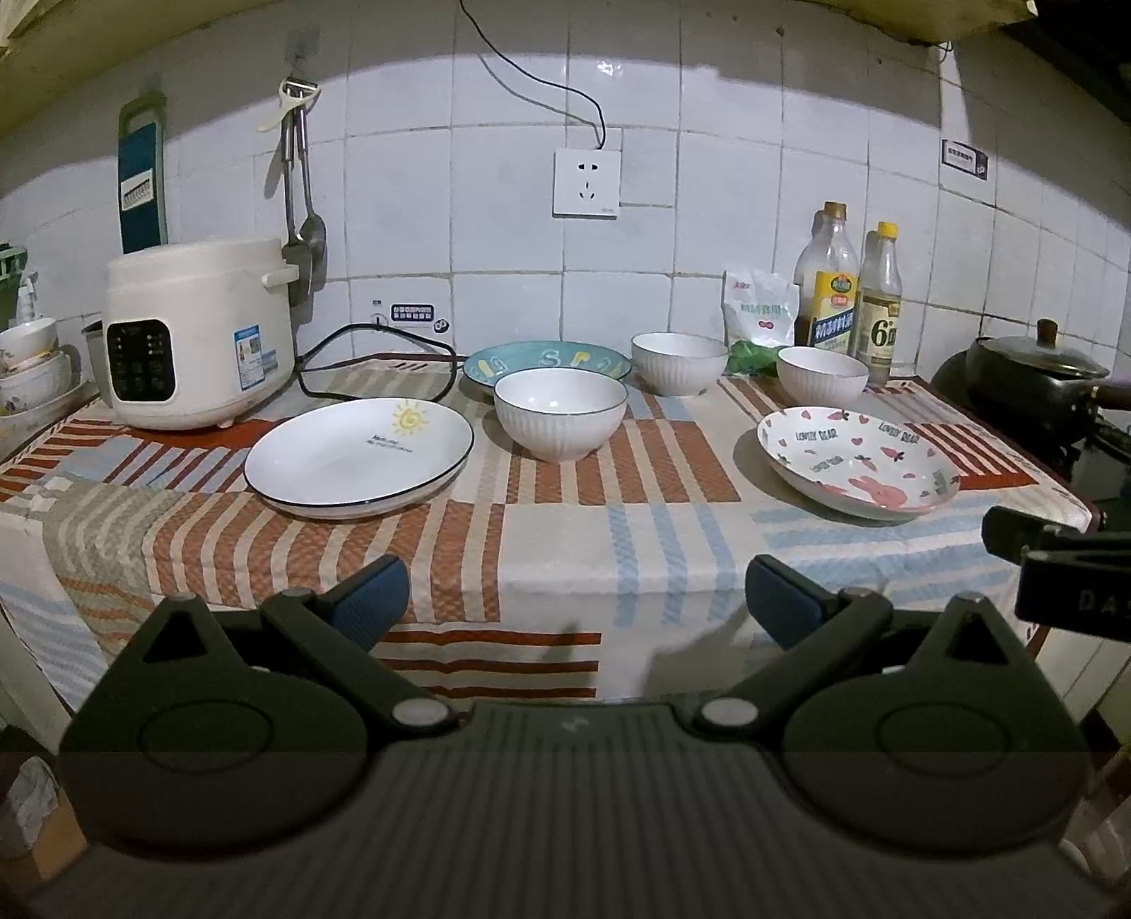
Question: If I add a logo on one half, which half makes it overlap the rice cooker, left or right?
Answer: left

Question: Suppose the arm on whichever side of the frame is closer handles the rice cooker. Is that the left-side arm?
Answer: yes

